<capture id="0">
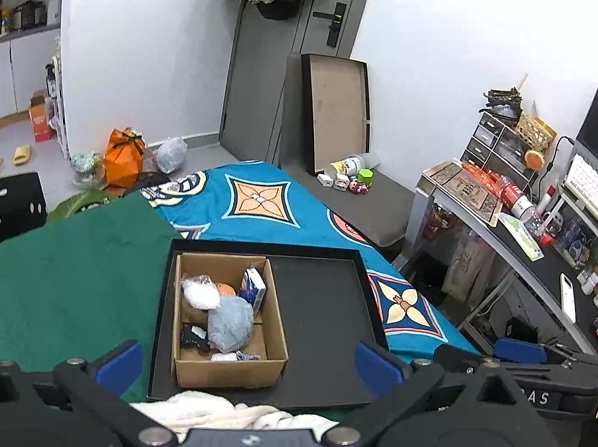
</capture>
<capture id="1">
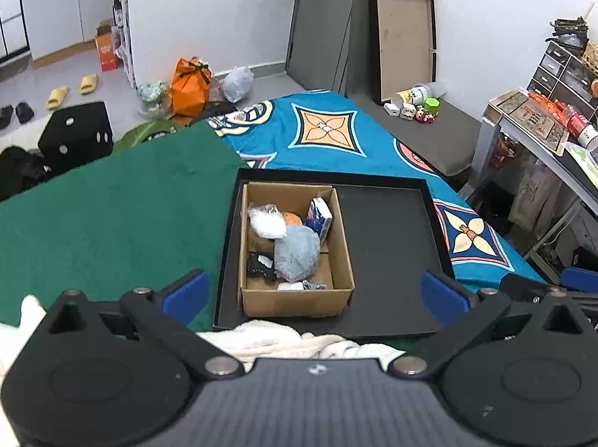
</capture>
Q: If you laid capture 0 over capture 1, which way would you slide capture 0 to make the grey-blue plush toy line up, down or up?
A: up
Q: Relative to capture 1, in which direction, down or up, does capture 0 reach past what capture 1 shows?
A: up
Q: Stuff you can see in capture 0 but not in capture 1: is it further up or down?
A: up
